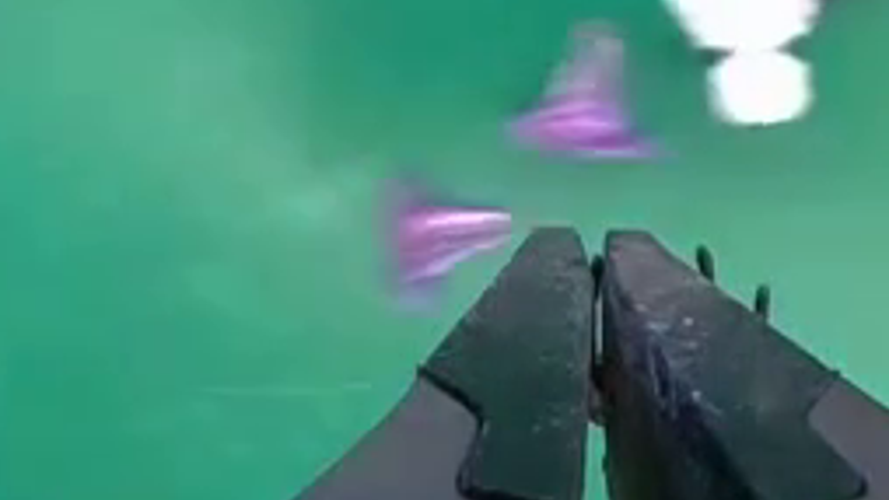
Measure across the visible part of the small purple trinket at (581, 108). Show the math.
Real size ≈ 2.2 cm
Endpoints: (581, 26), (581, 155)
Apparent size = 155 - 26 = 129 px
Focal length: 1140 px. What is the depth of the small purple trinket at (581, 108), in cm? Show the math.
Depth = focal length × real size / apparent size = 1140 × 2.2 / 129 = 19.4 cm
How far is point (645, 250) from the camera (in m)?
0.10
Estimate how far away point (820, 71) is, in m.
0.19
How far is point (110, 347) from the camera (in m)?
0.21
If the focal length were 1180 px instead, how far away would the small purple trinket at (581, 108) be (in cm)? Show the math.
Depth = focal length × real size / apparent size = 1180 × 2.2 / 129 = 20.1 cm
